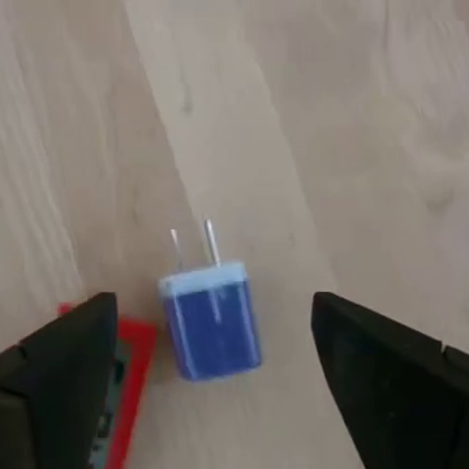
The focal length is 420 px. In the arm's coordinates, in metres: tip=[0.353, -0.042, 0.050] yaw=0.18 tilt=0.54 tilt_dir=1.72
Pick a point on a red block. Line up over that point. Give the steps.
Red block: at (121, 390)
Spot straight below the gripper: (204, 307)
Gap right in the image ≈ -0.027 m
Gap up in the image ≈ -0.029 m
Image right, in the arm's axes = (cos(yaw), sin(yaw)) = (cos(0.18), sin(0.18)) = (0.984, 0.179)
Image up, in the arm's axes = (-sin(yaw), cos(yaw)) = (-0.179, 0.984)
Move = gap right * image right + gap up * image up = -0.027 * (0.984, 0.179) + (-0.029) * (-0.179, 0.984) = (-0.021, -0.033) m
Target = tip + move = (0.353, -0.042) + (-0.021, -0.033) = (0.332, -0.075) m
Length of the move = sqrt((-0.021)^2 + (-0.033)^2) = 0.039 m
Lined up before the move (within 0.02 m)? 0.039 >= 0.02, so no
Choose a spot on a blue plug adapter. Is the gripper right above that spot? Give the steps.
Blue plug adapter: at (209, 323)
Spot straight below the gripper: (204, 307)
Gap right in the image ≈ 0.002 m
Gap up in the image ≈ -0.005 m
Image right, in the arm's axes = (cos(yaw), sin(yaw)) = (cos(0.18), sin(0.18)) = (0.984, 0.179)
Image up, in the arm's axes = (-sin(yaw), cos(yaw)) = (-0.179, 0.984)
Move = gap right * image right + gap up * image up = 0.002 * (0.984, 0.179) + (-0.005) * (-0.179, 0.984) = (0.003, -0.005) m
Target = tip + move = (0.353, -0.042) + (0.003, -0.005) = (0.356, -0.047) m
Length of the move = sqrt(0.003^2 + (-0.005)^2) = 0.006 m
Lined up (within 0.02 m)? 0.006 < 0.02, so yes
